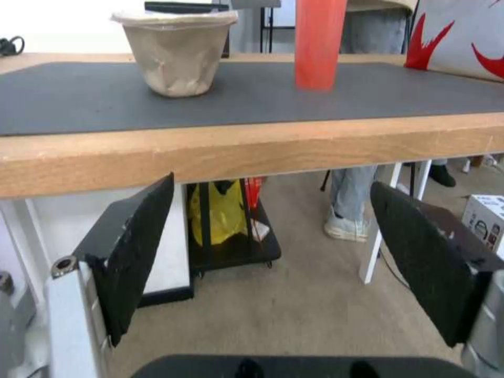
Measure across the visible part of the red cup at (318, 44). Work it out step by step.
Physical size ≈ 5.7 cm
Edges: (295, 44), (340, 45)
Size in pixels = √((340 - 295)² + (45 - 44)²) = 45 px
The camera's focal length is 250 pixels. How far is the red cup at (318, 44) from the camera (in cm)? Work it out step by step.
Depth = focal length · physical size / size in pixels = 250 · 5.7 / 45 = 31.7 cm
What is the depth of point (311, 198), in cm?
167.2
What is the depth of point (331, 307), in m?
1.034
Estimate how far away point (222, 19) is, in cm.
25.2
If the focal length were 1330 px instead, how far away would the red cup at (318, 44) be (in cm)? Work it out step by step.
Depth = focal length · physical size / size in pixels = 1330 · 5.7 / 45 = 168.5 cm
